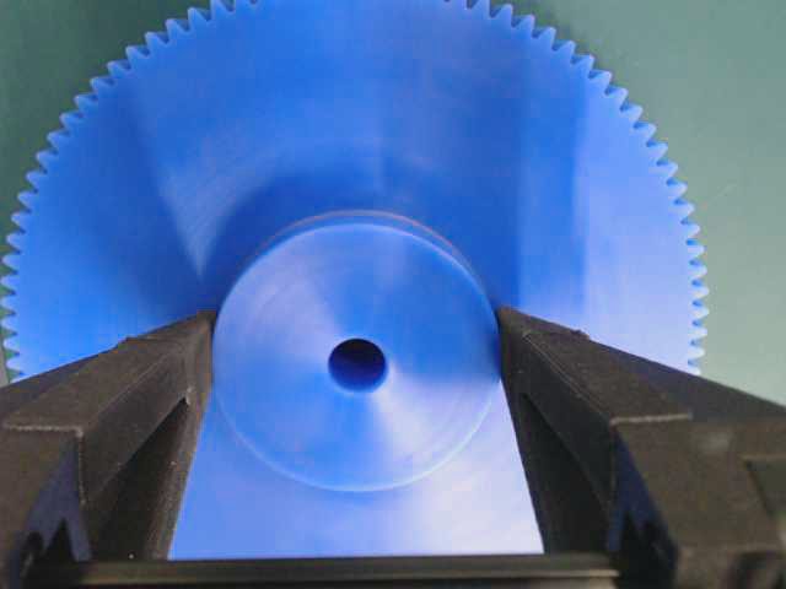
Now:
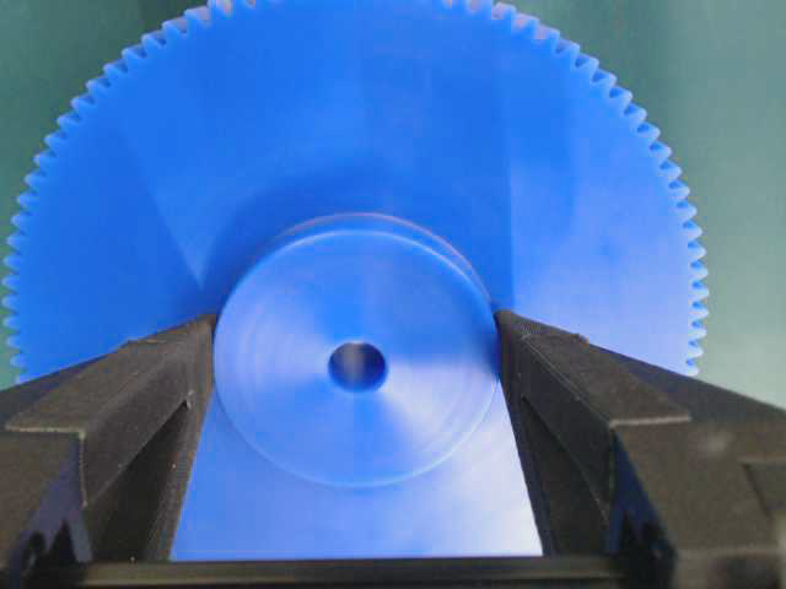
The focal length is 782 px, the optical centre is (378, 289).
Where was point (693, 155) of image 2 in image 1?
out of view
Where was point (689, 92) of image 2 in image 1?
out of view
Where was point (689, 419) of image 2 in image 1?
on the gripper
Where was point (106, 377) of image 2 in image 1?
on the gripper
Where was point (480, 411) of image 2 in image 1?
moved
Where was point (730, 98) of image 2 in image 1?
out of view
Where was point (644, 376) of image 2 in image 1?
on the gripper
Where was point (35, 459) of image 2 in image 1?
on the gripper
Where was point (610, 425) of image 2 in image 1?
on the gripper
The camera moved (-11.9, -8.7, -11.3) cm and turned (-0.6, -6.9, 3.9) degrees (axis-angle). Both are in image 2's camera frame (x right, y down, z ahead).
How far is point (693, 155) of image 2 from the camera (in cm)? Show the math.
Same point in image 1: out of view, so can't triangulate
Depth ≈ 24.9 cm
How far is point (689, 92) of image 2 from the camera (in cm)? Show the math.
Same point in image 1: out of view, so can't triangulate
Depth ≈ 24.3 cm
